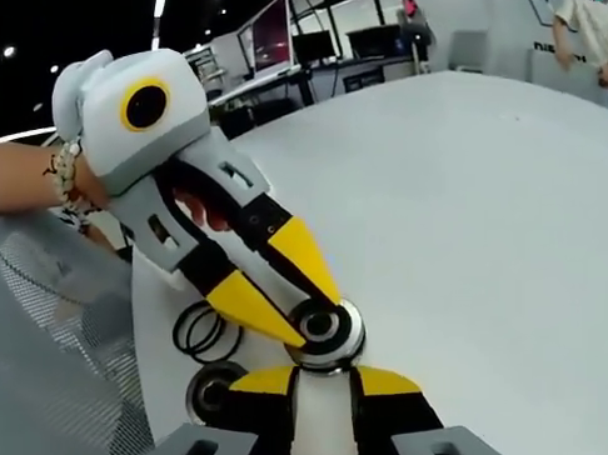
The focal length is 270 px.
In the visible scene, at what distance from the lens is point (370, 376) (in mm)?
86

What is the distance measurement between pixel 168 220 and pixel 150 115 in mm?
53

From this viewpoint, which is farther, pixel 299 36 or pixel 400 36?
pixel 299 36

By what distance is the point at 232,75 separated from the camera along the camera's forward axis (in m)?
4.810

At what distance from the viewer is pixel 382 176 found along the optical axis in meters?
0.261

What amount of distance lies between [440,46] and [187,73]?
101.74 inches

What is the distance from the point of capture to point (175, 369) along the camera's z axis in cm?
14.4

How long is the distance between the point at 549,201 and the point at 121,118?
1.014ft

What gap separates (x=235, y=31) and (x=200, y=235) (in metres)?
6.235

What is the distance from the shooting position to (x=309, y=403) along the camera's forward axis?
0.111m

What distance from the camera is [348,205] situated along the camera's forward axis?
0.234 meters

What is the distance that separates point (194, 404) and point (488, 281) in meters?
0.181

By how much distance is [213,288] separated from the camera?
4.60 inches

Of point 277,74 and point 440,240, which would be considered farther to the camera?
point 277,74

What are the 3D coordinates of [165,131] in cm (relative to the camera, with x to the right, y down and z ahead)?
(-6.8, -4.6, 11.0)

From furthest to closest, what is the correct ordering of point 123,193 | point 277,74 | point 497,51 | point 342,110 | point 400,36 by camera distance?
point 400,36 → point 497,51 → point 277,74 → point 342,110 → point 123,193

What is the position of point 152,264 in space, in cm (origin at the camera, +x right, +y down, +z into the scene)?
(-16.7, 3.8, 25.5)

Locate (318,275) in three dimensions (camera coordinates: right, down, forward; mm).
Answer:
(7, 24, 130)

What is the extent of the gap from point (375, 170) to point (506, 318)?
7.93 inches

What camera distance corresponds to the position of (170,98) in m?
0.104

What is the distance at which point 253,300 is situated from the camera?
11.7cm

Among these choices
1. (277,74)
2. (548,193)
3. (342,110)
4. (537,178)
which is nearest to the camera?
(548,193)

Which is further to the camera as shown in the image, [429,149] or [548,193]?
[429,149]
